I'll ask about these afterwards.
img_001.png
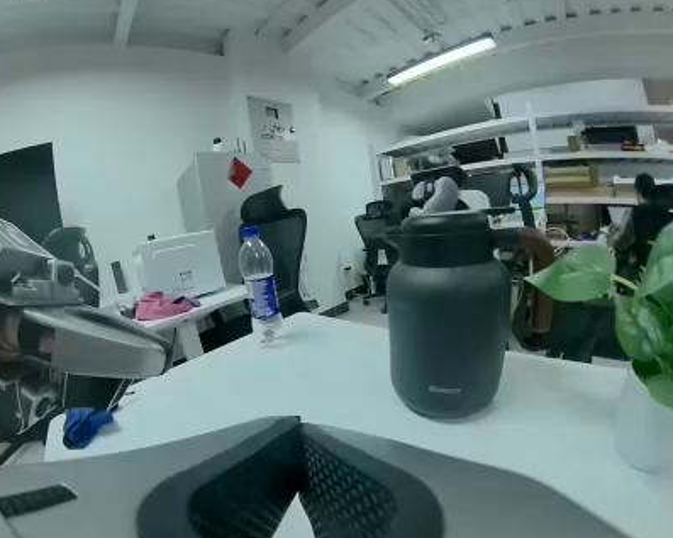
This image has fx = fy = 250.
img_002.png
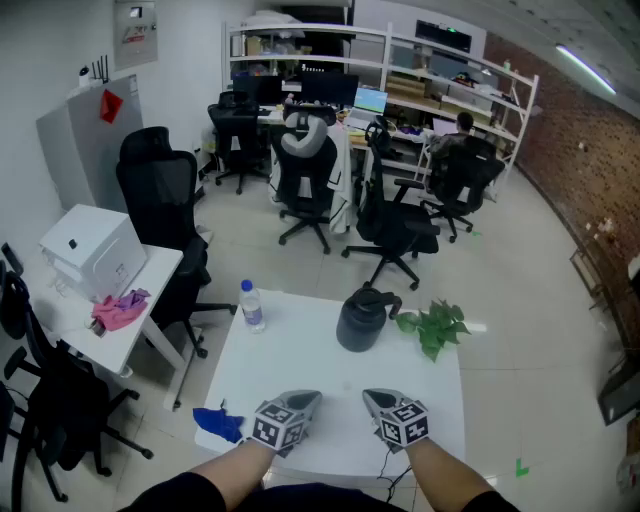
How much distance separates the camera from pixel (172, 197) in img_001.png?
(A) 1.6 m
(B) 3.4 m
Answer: A
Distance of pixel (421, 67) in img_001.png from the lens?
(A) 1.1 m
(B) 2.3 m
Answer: B
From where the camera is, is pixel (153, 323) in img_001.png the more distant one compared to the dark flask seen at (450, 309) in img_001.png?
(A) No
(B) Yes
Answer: B
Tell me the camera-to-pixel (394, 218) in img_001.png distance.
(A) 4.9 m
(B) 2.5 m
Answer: B
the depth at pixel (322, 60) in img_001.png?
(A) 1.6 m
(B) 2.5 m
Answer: B
